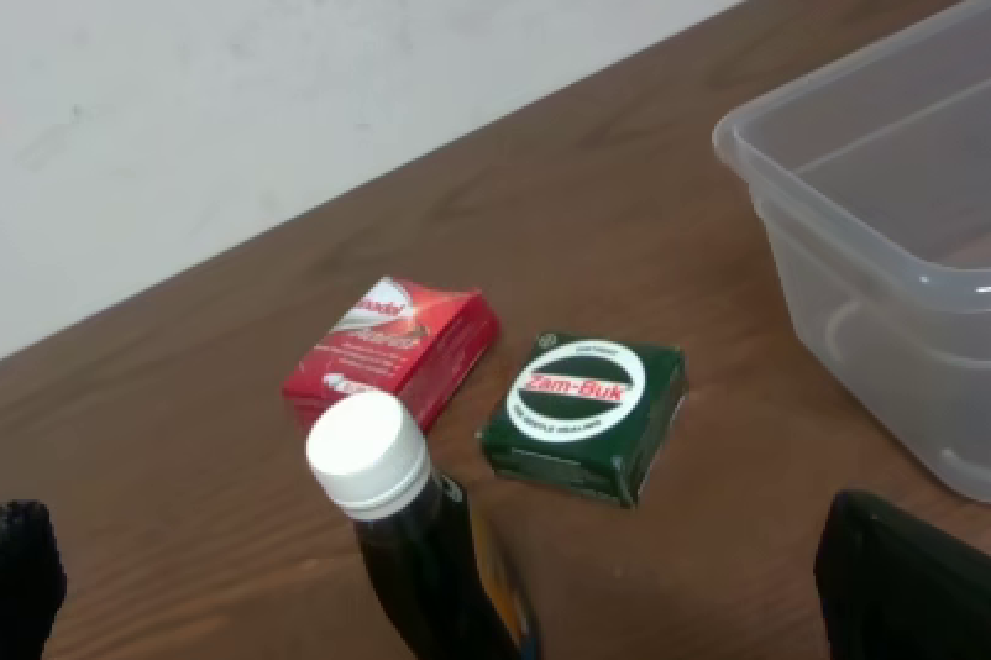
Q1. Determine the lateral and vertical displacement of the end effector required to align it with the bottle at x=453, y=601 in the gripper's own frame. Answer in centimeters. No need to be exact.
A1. Right: 1 cm; down: 11 cm

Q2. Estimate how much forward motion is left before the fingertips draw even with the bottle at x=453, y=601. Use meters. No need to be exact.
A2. 0.09 m

